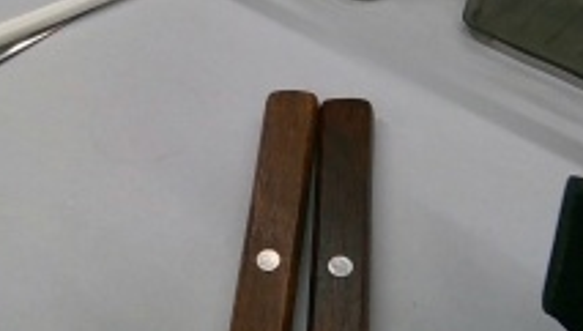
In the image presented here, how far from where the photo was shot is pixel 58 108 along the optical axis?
19.9 cm

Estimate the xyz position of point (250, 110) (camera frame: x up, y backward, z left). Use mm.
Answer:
(18, -196, 14)

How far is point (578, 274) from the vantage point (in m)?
0.093

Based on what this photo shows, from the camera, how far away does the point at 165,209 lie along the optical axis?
0.559 feet

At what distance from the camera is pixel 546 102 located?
0.194 m

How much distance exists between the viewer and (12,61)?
0.218 m

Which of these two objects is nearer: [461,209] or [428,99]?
[461,209]

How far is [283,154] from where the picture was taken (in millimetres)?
166

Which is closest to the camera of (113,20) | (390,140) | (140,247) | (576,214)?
(576,214)

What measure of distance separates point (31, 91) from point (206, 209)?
3.47 inches

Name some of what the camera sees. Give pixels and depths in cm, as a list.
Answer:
- counter (78,201): 17.3 cm

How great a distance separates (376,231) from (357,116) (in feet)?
0.113

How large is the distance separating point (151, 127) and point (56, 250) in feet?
0.171

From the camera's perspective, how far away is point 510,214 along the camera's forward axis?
0.167 m

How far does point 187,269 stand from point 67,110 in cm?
8.0

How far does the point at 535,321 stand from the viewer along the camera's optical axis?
0.147m

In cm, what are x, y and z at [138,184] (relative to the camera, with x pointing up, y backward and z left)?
(-0.6, -17.7, 4.7)

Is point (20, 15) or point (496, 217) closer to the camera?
point (496, 217)
